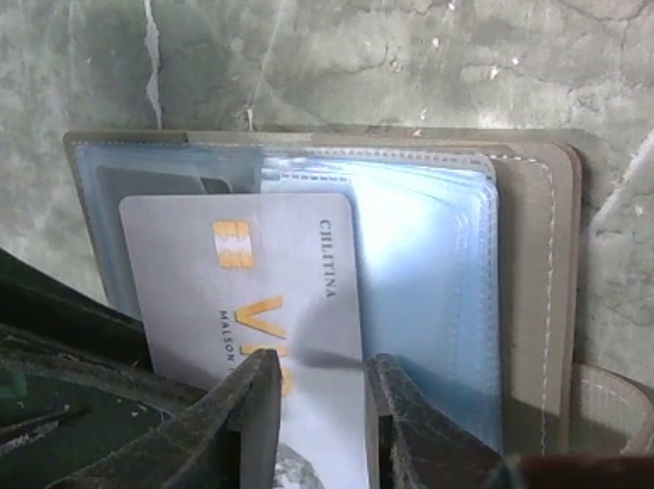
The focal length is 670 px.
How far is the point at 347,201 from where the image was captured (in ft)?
0.45

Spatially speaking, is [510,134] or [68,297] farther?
[68,297]

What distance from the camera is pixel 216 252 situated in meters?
0.16

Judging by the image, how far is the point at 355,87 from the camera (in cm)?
13.6

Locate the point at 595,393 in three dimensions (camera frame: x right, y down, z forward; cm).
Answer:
(4.9, 2.7, 11.9)

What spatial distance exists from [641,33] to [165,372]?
13.5cm

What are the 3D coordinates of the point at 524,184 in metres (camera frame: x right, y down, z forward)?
(0.033, -0.010, 0.113)

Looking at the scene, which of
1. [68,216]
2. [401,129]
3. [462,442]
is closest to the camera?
[462,442]

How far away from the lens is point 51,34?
0.21m

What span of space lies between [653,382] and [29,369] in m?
0.12

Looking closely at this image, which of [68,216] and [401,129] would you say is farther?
[68,216]

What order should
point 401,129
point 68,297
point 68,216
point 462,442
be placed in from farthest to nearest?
point 68,216
point 68,297
point 401,129
point 462,442

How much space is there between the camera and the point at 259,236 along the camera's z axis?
0.493ft

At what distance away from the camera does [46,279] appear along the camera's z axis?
0.559ft

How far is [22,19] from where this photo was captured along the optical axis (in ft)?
0.71

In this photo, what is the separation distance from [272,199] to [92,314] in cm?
5.8

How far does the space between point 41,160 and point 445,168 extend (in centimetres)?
17.1

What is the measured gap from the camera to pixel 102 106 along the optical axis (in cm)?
20.2

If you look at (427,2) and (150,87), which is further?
(150,87)

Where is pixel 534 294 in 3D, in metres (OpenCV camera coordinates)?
(0.037, 0.009, 0.119)

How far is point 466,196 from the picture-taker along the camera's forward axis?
0.392 ft

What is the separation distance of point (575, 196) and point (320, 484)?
10.3 centimetres

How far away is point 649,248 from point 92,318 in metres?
0.13
